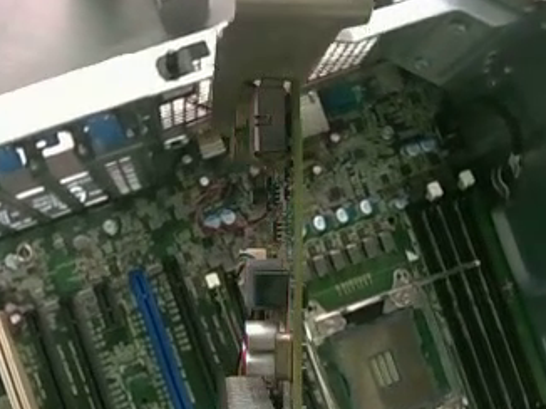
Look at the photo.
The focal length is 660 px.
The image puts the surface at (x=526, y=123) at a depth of 13.3 inches.
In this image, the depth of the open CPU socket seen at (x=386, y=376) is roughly 14.8 inches.
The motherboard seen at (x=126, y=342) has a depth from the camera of 14.2 inches.
